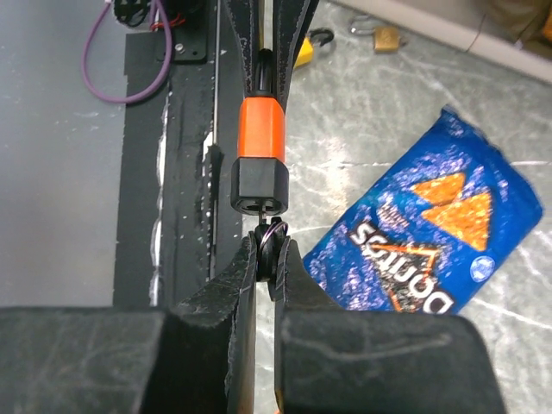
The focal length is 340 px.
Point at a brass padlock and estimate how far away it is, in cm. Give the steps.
Location: (388, 39)
Edges: (350, 24), (400, 46)
Span in pixels = √((400 - 350)² + (46 - 24)²) = 55 px
True span ≈ 7.7 cm
Depth = focal length · true span / span in pixels = 340 · 7.7 / 55 = 47.6 cm
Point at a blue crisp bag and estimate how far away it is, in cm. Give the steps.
Location: (417, 246)
Edges: (375, 185), (480, 285)
Span in pixels = √((480 - 375)² + (285 - 185)²) = 145 px
True span ≈ 16.2 cm
Depth = focal length · true span / span in pixels = 340 · 16.2 / 145 = 38.0 cm
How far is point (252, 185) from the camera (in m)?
0.125
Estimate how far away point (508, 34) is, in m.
0.438
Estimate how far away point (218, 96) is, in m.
0.462
